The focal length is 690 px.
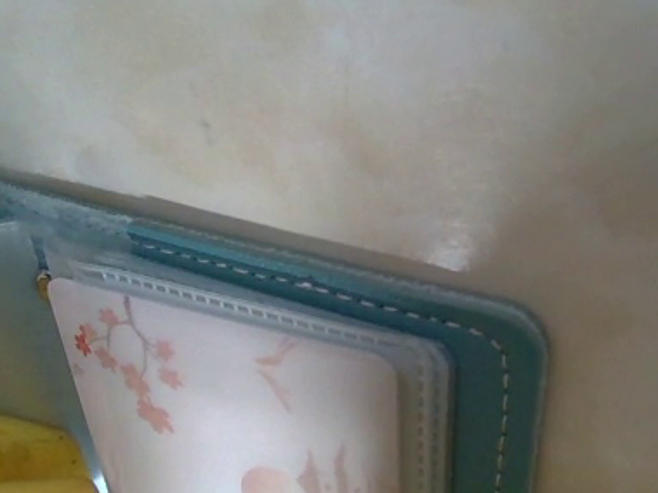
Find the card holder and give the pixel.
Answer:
(500, 389)

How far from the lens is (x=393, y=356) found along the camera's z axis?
0.078 meters

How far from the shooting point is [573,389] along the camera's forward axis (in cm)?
7.1

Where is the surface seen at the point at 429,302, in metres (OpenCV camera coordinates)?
(0.011, 0.006, 0.075)

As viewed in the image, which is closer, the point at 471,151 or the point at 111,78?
the point at 471,151

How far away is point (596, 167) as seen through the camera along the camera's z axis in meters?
0.061

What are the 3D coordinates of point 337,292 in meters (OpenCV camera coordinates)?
(0.001, 0.006, 0.081)

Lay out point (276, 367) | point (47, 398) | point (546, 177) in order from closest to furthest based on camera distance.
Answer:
point (546, 177) < point (276, 367) < point (47, 398)

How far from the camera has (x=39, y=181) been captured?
11.0 cm

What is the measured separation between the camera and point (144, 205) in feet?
0.323

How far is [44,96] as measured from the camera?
10.1 centimetres

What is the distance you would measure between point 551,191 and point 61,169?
2.86 inches

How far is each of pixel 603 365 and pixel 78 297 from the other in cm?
7.1

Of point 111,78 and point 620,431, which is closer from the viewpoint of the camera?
point 620,431

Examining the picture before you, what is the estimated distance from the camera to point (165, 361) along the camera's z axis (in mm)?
96

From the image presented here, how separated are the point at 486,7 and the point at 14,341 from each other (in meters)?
0.097

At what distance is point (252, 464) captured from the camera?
9.6 centimetres

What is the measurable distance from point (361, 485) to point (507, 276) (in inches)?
1.41
